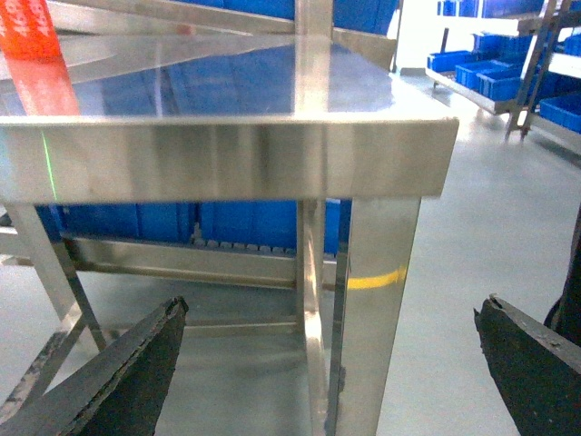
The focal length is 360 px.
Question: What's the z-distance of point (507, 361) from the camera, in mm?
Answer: around 86 mm

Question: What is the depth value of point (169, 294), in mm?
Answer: around 1222 mm

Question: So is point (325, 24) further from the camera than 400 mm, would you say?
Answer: yes

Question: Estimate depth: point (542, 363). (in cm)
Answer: around 7.5 cm

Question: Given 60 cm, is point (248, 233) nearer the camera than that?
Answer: no

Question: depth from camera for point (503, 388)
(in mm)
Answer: around 89 mm

